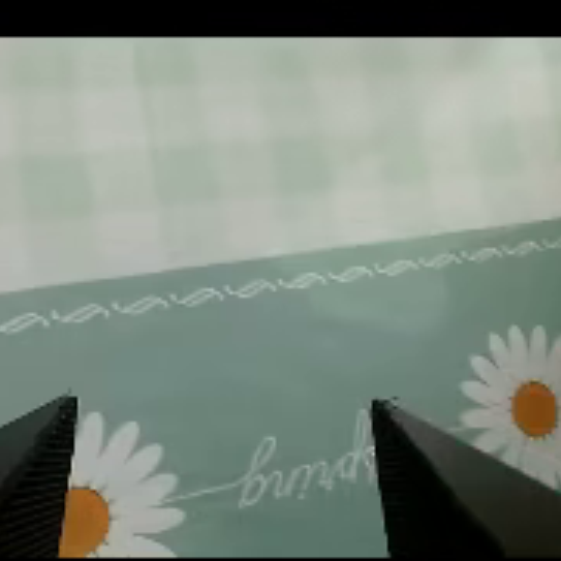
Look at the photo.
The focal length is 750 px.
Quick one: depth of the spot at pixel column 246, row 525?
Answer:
~0.418 m
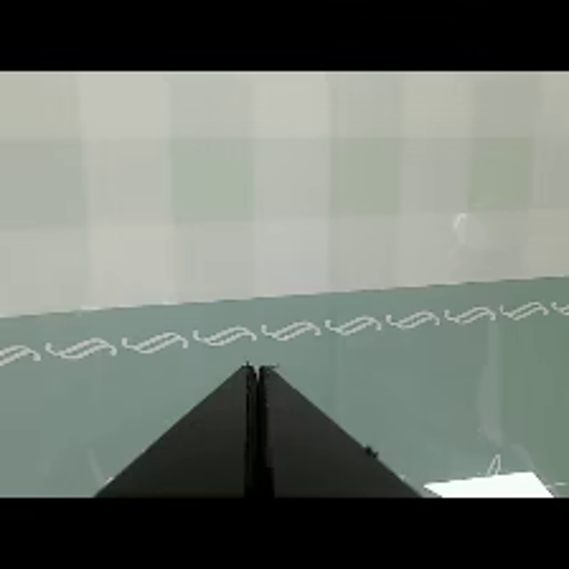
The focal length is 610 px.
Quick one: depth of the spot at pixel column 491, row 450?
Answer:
~0.361 m
